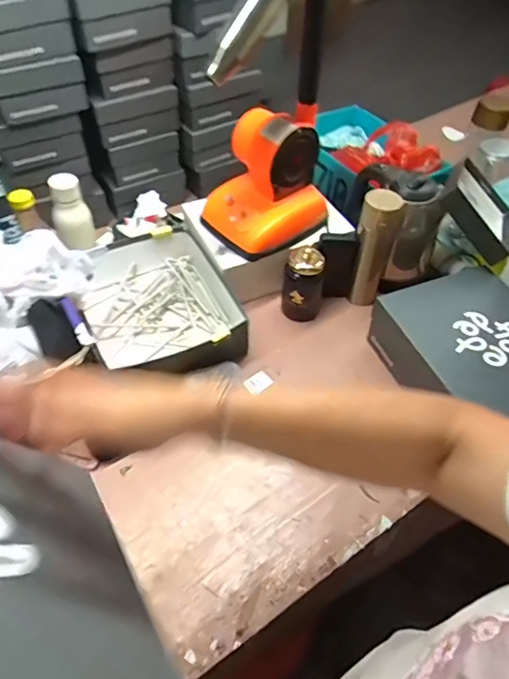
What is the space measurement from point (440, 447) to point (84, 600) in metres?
0.271

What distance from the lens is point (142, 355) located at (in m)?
0.885

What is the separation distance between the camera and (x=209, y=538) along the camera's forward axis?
71.7 centimetres

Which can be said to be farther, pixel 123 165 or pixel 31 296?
pixel 123 165

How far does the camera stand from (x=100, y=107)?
3.177 ft

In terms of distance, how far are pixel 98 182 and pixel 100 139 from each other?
0.098m

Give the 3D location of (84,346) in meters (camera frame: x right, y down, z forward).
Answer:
(-0.261, 0.011, 0.754)

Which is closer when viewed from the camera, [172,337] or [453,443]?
[453,443]

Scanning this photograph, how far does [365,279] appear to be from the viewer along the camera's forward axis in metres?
0.973

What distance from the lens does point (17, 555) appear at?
1.039 feet

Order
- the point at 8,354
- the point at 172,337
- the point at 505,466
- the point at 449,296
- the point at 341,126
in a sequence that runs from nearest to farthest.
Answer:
1. the point at 505,466
2. the point at 8,354
3. the point at 449,296
4. the point at 172,337
5. the point at 341,126

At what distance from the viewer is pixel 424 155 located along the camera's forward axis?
1.075m

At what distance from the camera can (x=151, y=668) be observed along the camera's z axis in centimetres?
30.9

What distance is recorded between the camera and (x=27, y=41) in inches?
32.56

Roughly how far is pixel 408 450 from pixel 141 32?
908 millimetres

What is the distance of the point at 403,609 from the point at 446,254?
2.339 ft

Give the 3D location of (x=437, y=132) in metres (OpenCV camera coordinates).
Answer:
(0.579, -0.656, 1.558)

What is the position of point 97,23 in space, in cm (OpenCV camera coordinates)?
(-27.7, -55.6, 86.7)

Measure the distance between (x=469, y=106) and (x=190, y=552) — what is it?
1.299 m

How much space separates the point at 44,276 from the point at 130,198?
37.3 cm

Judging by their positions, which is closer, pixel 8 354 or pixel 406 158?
pixel 8 354

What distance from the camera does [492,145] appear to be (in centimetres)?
122.6

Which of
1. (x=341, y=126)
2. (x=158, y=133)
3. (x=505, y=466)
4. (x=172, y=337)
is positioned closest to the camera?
(x=505, y=466)
